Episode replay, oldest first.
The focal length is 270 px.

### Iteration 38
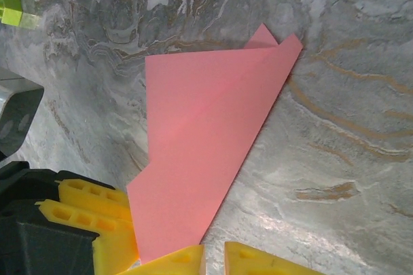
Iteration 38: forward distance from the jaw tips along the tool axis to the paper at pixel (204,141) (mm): 65

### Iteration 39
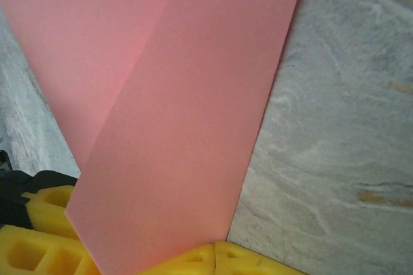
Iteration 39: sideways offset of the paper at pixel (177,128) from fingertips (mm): 10 to the left
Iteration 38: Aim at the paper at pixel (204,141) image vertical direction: up
